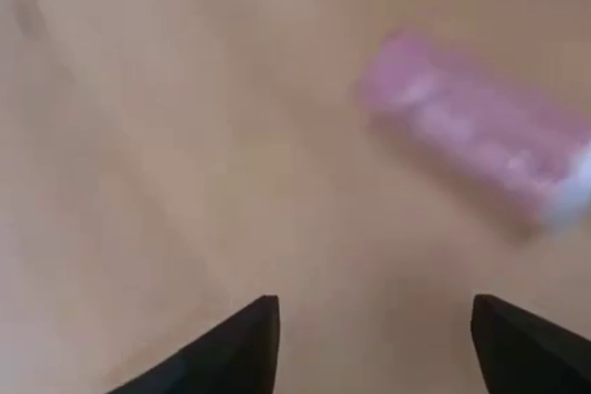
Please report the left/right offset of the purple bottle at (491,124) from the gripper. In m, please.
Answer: 0.033 right
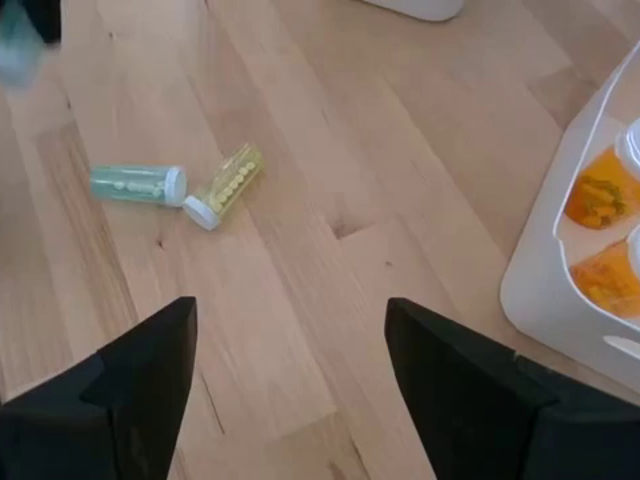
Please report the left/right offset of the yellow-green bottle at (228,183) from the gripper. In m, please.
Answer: 0.032 left
